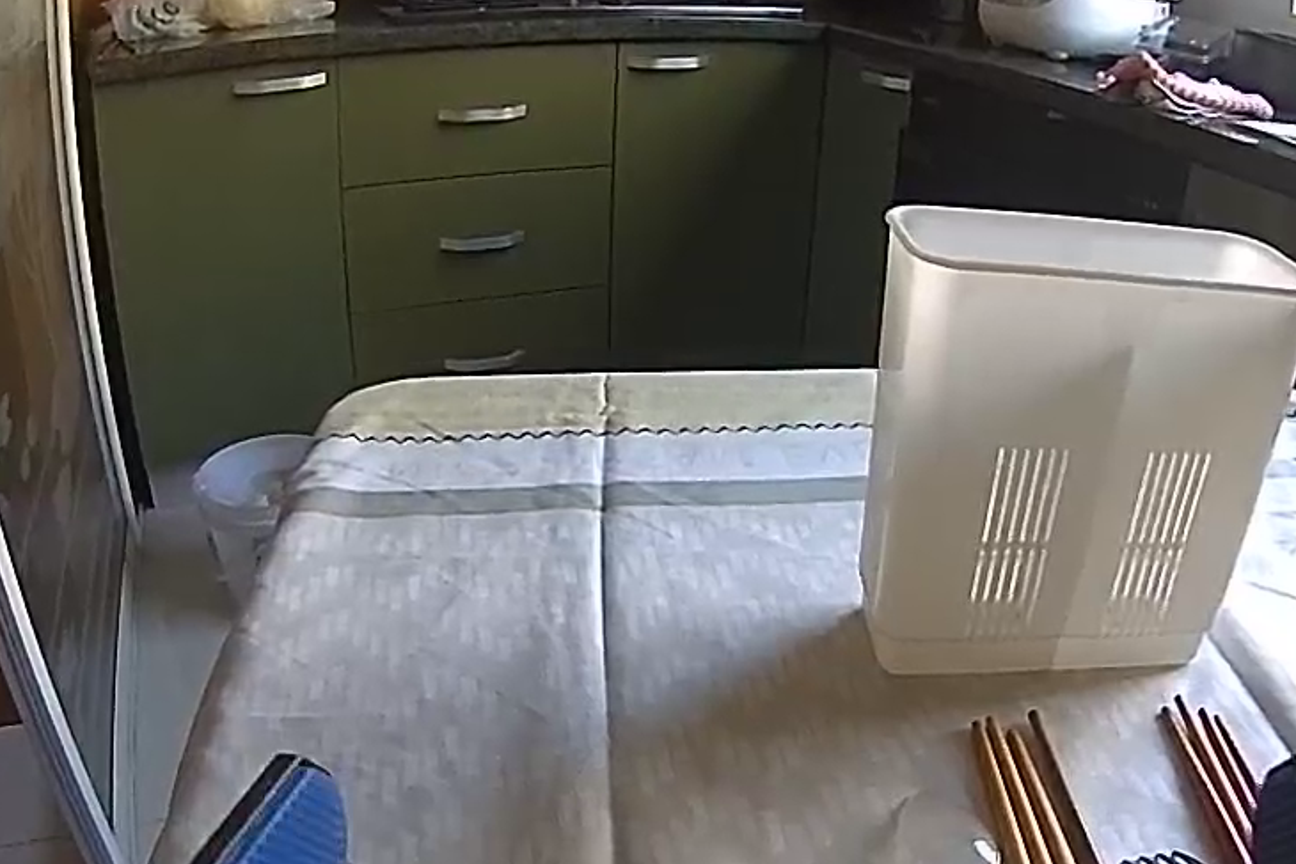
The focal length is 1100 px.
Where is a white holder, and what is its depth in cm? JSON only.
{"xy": [1082, 440], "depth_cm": 34.7}
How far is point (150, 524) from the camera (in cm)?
163.8
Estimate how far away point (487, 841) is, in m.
0.31
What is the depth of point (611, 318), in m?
1.96
